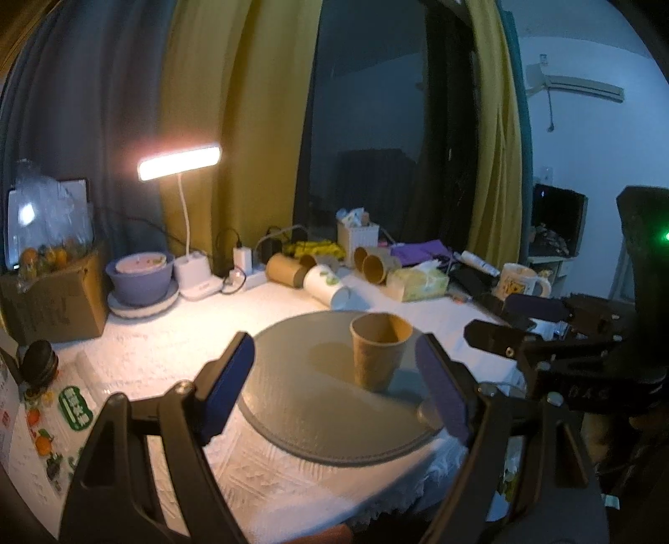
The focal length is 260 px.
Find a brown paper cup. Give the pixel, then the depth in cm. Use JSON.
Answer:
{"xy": [378, 350], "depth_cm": 26.5}

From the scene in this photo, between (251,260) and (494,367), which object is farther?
(251,260)

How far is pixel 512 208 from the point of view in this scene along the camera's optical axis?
1018mm

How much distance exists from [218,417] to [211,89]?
0.59m

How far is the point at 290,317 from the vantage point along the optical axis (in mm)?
470

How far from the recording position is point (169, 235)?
503 mm

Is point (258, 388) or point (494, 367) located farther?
point (494, 367)

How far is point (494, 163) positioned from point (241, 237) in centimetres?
117.8

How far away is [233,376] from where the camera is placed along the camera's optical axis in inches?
3.63

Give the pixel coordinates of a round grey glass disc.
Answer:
(301,401)

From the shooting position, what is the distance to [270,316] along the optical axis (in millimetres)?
475

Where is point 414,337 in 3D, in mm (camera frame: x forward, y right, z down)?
(415, 139, 115)

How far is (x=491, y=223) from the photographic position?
1.07m

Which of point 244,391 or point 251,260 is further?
point 251,260

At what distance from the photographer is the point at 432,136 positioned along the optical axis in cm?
113.9

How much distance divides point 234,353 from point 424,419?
24.6cm

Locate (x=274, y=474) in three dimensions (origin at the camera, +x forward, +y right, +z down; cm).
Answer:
(18.3, -5.7, 19.6)

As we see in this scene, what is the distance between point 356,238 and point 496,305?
0.41 m

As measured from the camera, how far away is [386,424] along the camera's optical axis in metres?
0.25
